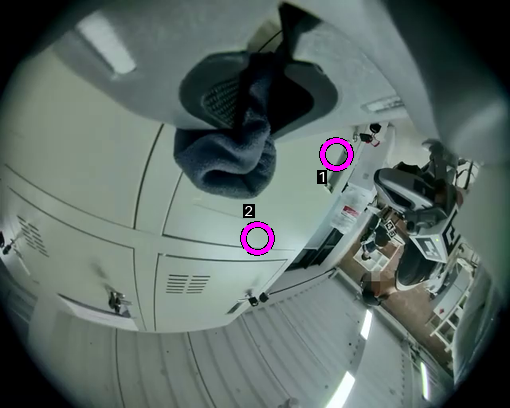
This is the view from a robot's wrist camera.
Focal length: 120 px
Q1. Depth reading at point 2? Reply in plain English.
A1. Depth: 185 millimetres.

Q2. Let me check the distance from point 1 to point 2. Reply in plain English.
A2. Around 203 millimetres.

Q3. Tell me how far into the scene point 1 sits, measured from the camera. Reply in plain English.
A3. 184 millimetres from the camera.

